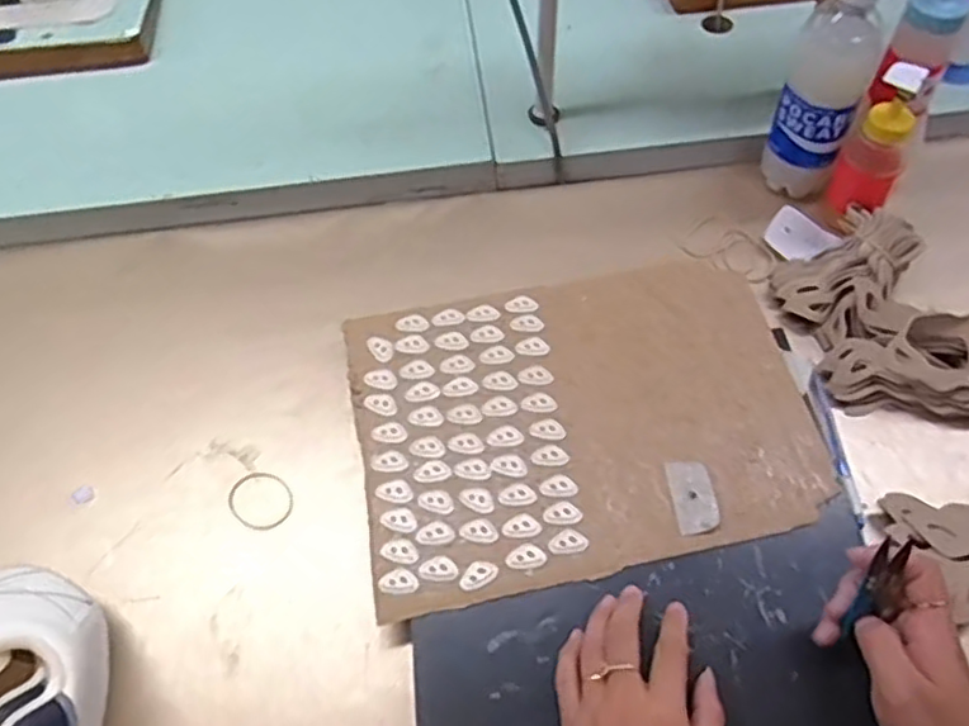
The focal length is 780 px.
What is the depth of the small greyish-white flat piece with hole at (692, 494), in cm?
53.9
